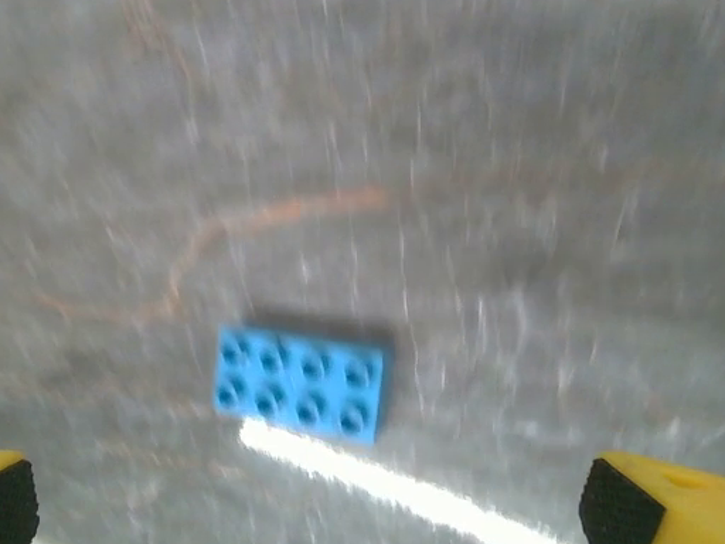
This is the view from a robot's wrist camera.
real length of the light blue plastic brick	0.063 meters
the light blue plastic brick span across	0.034 meters
